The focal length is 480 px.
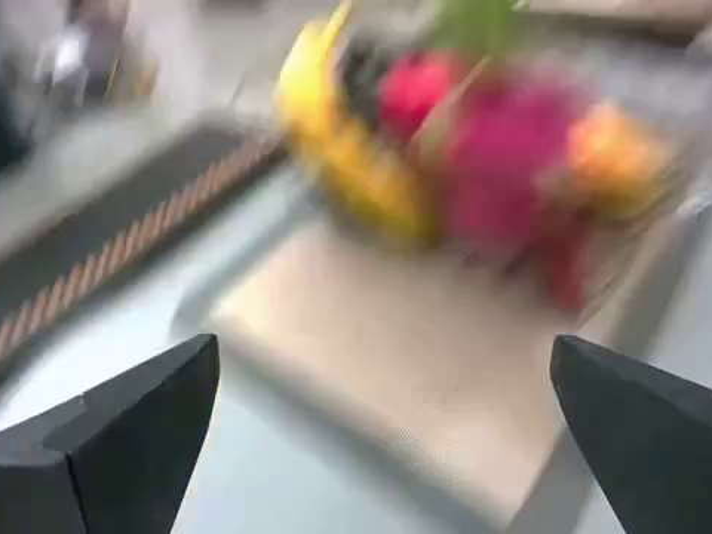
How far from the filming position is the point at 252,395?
313mm

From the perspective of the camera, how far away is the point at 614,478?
0.09m

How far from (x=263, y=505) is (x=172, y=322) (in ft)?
0.54

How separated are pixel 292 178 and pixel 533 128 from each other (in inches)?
10.42

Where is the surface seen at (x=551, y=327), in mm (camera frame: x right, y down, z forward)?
(129, 40, 321)

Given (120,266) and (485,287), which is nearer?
(485,287)

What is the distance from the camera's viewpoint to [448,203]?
0.30 metres

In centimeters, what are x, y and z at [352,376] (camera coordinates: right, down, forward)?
(-0.3, 7.1, 31.5)

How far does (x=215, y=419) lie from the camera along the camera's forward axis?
0.30 m

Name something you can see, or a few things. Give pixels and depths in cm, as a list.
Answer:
- basket (696, 135): 44.0 cm

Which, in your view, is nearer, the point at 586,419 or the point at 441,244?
the point at 586,419

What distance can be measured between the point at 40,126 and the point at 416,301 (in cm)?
301.2

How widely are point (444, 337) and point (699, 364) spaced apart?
151 millimetres

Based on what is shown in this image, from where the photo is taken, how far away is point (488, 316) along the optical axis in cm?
33.4

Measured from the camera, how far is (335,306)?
35.8 centimetres

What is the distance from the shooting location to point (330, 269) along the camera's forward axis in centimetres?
38.6

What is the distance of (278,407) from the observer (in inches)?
12.01
